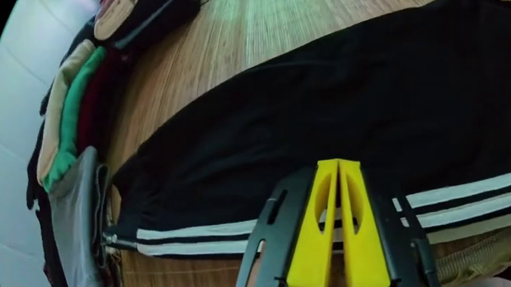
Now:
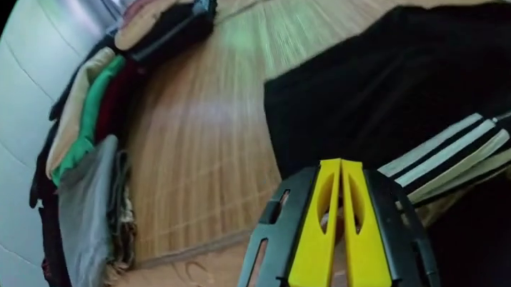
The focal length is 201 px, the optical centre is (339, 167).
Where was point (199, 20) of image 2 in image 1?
[183, 0]
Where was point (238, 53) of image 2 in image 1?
[216, 46]
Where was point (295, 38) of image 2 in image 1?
[283, 30]
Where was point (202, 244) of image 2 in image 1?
out of view
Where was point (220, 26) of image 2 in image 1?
[207, 4]
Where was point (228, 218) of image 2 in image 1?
[198, 277]
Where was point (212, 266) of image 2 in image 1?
out of view
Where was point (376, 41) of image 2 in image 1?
[389, 51]
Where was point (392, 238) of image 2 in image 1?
on the gripper
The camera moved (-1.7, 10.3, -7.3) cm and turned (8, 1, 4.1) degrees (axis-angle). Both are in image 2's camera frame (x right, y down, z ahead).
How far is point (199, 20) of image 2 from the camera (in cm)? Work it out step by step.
Match in image 1: (183, 0)
Lens distortion: too large to triangulate
Depth by eye ≈ 49.3 cm
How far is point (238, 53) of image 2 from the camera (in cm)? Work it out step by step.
Match in image 1: (216, 46)
Lens distortion: too large to triangulate
Depth by eye ≈ 41.6 cm
